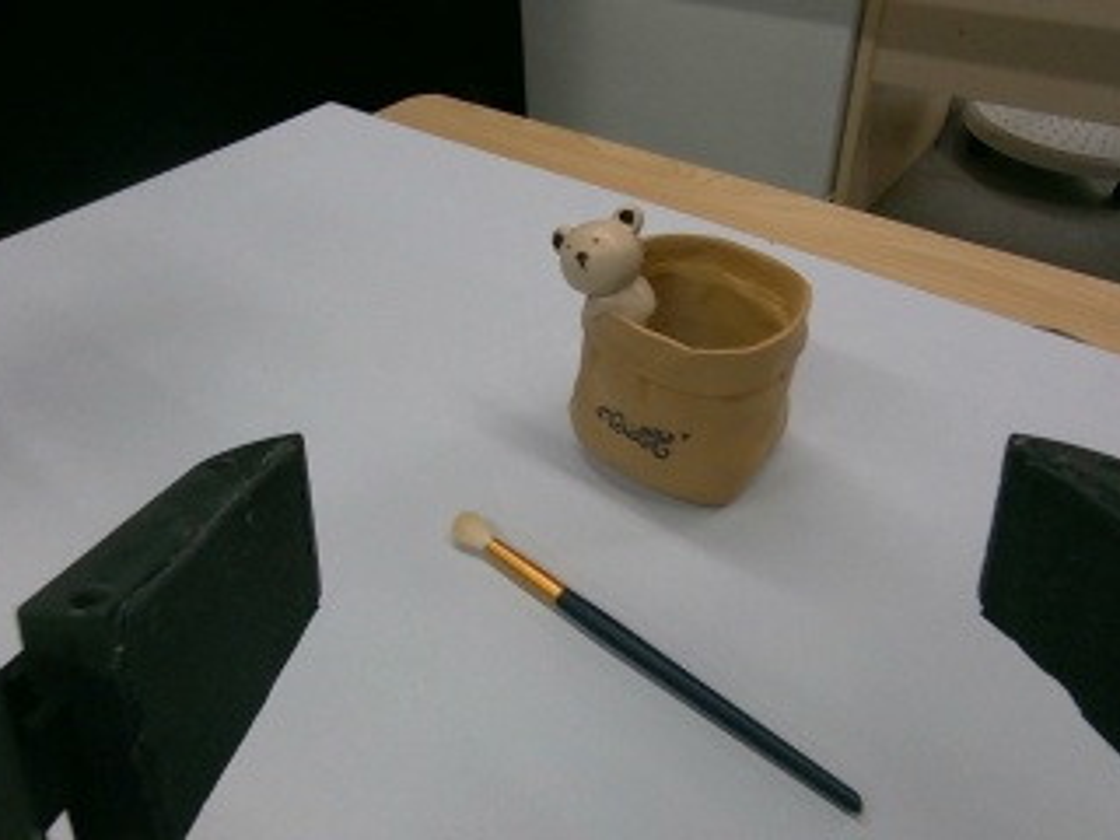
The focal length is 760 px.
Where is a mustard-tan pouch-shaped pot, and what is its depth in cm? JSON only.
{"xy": [691, 372], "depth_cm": 24.2}
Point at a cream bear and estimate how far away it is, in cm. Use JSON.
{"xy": [600, 264], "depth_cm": 24.0}
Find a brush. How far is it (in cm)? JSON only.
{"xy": [652, 659], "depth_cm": 23.8}
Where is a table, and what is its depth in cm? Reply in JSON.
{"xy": [155, 299], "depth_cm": 41.4}
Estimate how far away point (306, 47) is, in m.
1.37
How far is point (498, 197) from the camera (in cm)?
48.1
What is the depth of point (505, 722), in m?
0.23
